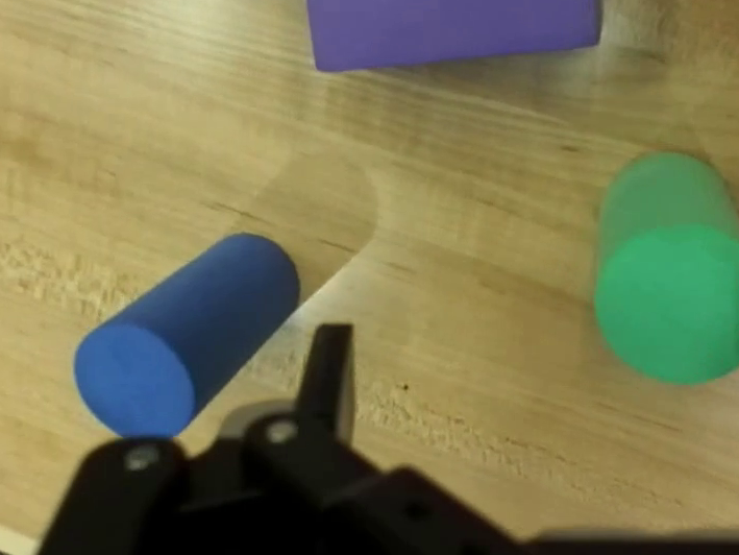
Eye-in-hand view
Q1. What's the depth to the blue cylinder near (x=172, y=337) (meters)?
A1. It's roughly 0.219 m from the lens.

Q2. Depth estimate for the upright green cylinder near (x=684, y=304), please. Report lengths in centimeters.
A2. I'd say 16.4 cm.

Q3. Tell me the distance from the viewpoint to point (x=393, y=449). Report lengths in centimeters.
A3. I'd say 30.2 cm.

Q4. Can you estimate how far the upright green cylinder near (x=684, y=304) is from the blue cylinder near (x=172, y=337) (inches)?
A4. About 5.4 in, straight-line.

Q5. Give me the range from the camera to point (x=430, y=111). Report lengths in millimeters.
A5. I'd say 246 mm.

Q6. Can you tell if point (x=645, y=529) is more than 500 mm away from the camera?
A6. no

